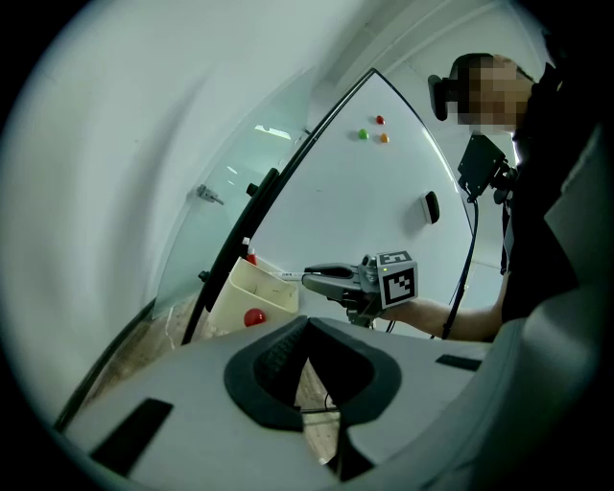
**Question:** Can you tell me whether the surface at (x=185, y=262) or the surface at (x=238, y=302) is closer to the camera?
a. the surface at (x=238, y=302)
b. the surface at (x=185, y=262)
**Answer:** a

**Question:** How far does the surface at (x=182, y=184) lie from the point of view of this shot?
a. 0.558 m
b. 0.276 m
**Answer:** a

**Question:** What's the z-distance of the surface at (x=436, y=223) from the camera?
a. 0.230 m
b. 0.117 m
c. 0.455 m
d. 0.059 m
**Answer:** c

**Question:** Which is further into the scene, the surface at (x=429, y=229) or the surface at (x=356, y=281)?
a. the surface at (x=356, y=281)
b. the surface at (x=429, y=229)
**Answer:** b

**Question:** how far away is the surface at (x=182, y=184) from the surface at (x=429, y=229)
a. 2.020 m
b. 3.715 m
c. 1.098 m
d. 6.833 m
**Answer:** c

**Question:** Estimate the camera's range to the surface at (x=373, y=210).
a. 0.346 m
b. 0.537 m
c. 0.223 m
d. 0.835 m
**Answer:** a

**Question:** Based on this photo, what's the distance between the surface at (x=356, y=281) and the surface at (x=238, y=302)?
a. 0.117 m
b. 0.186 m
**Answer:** b

